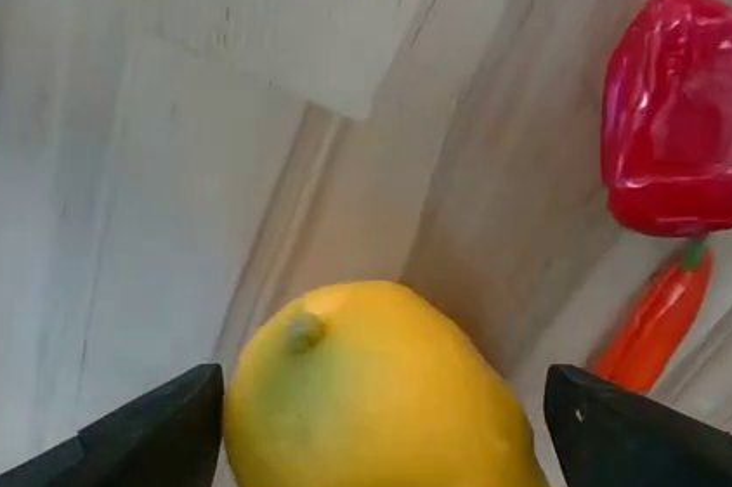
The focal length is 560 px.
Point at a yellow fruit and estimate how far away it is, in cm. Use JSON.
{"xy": [385, 448], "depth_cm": 9.3}
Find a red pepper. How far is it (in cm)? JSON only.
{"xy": [699, 113], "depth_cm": 8.6}
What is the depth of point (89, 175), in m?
0.115
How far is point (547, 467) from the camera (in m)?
0.152
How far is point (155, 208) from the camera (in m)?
0.118
